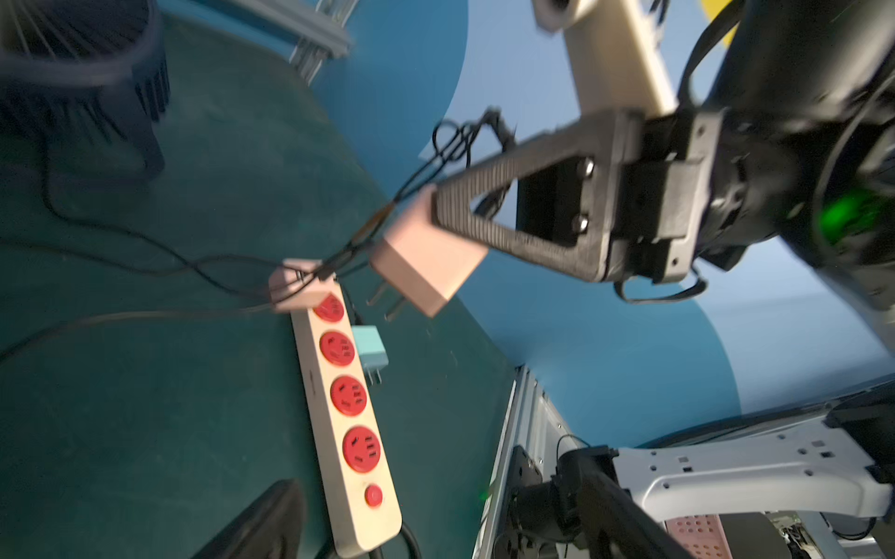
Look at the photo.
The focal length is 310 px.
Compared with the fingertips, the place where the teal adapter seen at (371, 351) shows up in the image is higher.
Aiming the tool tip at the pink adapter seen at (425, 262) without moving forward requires 0.7 centimetres to the left and 4.3 centimetres up.
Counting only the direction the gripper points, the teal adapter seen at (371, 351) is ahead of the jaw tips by 20.5 centimetres.
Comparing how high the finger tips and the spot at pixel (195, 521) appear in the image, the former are higher.
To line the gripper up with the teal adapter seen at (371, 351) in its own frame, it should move 7.4 centimetres to the left and 10.6 centimetres down.
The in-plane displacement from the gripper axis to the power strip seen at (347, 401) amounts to 8.2 centimetres to the left and 10.9 centimetres down.
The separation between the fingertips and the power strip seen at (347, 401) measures 19.7 centimetres.
